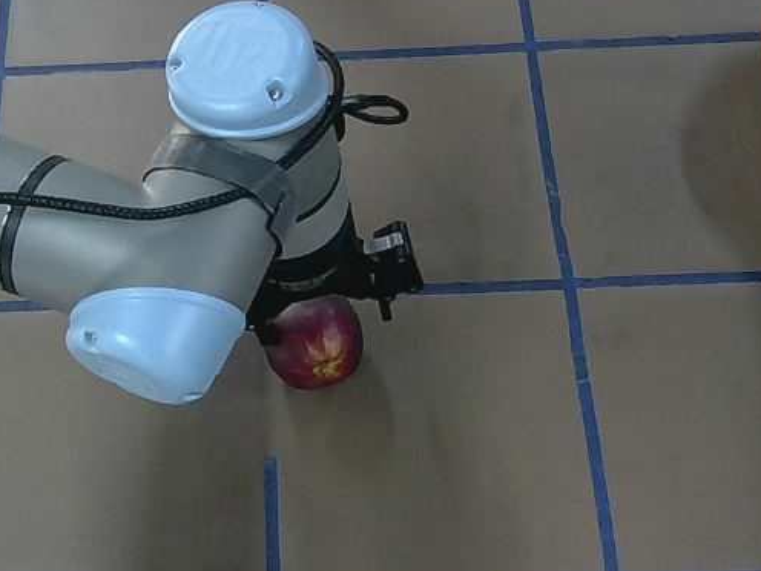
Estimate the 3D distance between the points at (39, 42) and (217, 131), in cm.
54.1
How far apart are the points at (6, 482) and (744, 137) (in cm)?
68.0
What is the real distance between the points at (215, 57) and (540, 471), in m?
0.451
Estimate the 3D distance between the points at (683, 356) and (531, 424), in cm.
13.4
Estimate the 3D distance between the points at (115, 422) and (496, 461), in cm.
29.5
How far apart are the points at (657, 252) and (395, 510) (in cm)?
30.9
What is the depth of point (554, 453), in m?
0.817
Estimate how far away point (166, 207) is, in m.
0.501
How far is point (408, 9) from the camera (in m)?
0.995
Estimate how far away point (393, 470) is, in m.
0.819
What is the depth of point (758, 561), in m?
0.774
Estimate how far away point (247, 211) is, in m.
0.513
